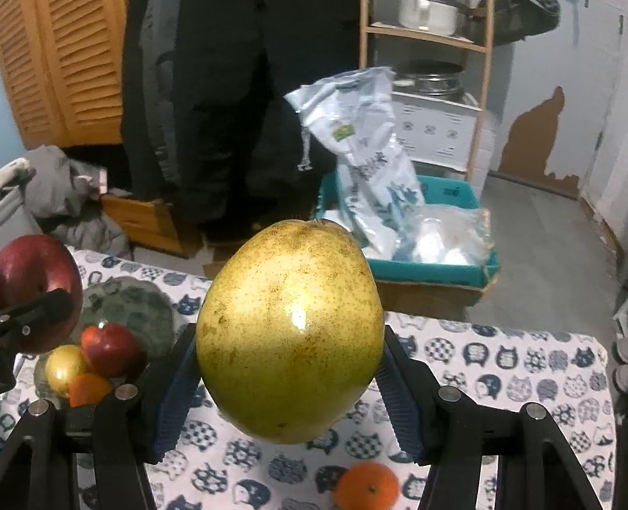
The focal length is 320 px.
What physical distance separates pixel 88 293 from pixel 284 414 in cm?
50.9

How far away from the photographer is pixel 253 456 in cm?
29.1

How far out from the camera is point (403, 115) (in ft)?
2.135

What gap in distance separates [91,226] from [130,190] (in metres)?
0.194

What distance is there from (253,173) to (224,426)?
0.532m

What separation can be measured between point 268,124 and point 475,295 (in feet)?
1.747

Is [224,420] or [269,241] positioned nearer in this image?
[269,241]

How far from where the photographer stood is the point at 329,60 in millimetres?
558

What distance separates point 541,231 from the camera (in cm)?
116.5

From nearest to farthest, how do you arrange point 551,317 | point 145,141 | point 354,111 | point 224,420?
1. point 224,420
2. point 354,111
3. point 145,141
4. point 551,317

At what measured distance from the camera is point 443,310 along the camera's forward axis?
1.961ft

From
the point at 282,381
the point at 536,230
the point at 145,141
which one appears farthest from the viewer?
the point at 536,230

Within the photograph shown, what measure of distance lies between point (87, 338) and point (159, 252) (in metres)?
0.753

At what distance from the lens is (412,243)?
565mm

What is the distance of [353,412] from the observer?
0.338 meters

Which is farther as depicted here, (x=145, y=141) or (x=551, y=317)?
(x=551, y=317)

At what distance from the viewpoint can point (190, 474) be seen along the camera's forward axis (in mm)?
252

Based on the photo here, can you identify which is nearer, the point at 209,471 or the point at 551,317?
the point at 209,471

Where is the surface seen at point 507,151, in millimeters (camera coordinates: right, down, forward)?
(1011, -524, 1364)

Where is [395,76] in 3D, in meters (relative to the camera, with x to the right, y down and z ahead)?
(0.221, -0.460, 0.718)

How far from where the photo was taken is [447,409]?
67 millimetres

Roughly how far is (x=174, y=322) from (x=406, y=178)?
521 millimetres

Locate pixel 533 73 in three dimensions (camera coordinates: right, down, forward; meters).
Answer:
(1.056, -0.833, 1.044)
